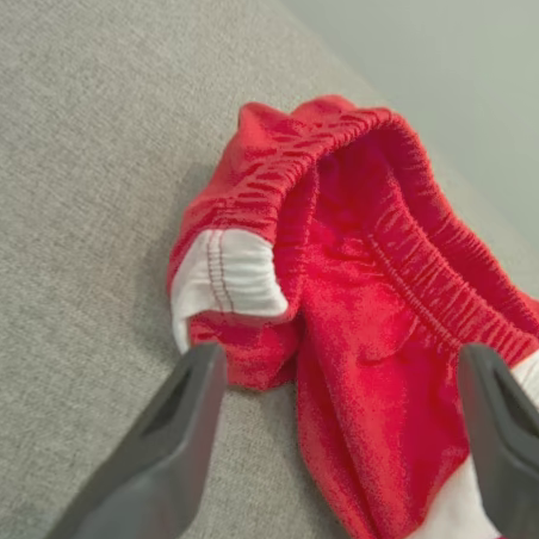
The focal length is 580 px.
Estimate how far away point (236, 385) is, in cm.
18.2
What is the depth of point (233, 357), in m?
0.165
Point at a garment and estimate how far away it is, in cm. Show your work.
Location: (335, 276)
Edges: (311, 473), (505, 277)
Size in the image = √((505 − 311)² + (473 − 277)²) = 276 px
Actual size ≈ 8.8 cm
Distance from the camera = focal length × actual size / size in the image = 580 × 8.8 / 276 = 18.5 cm
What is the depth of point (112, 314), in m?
0.163
